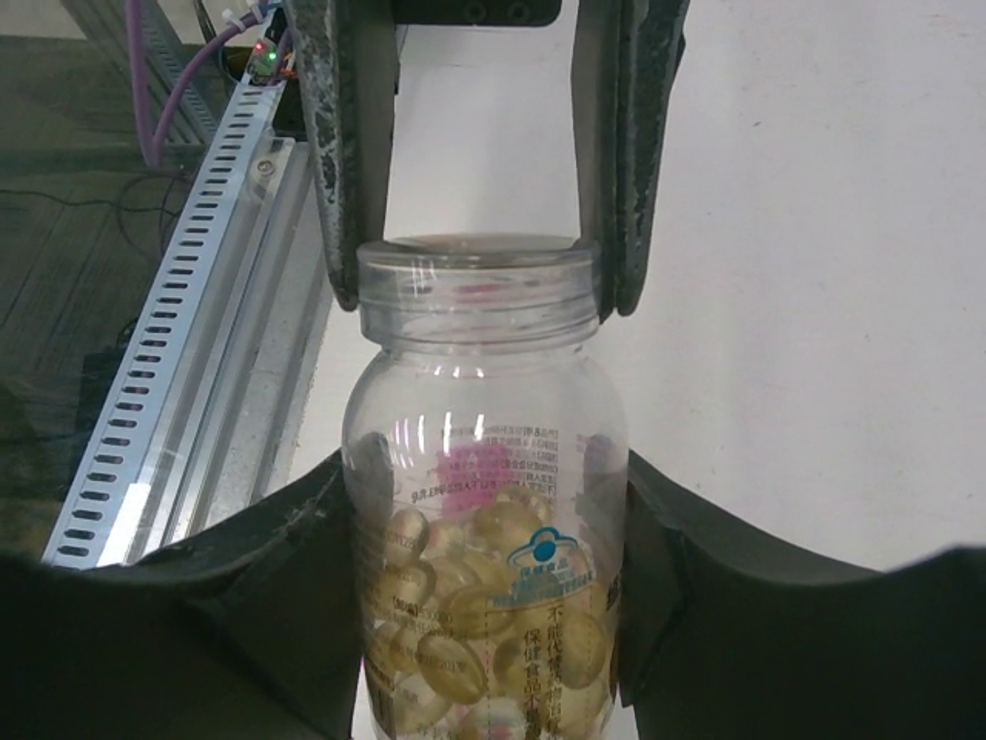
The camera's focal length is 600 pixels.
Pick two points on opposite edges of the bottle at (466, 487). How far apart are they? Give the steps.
Actual span ≈ 4.8 cm
Endpoints: (347, 487), (624, 487)
Apparent span = 624 - 347 = 277 px
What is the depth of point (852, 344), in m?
0.352
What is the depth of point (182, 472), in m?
0.345
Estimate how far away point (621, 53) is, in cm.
9.0
